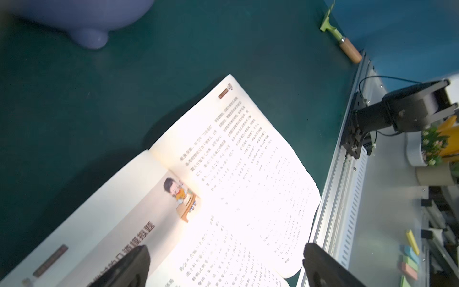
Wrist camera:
Q: How far off is the book at <215, 197> from the hand's fingertips? In centimetres, please. No need to be exact.
A: 11 cm
Q: Exercise: find the lateral displacement from the fingertips to the purple bin at <86, 18>. In centimetres, please. No need to be exact.
A: left by 12 cm
Q: Estimate depth: the purple bin at <86, 18>. In centimetres, please. No need to be exact.
A: 14 cm
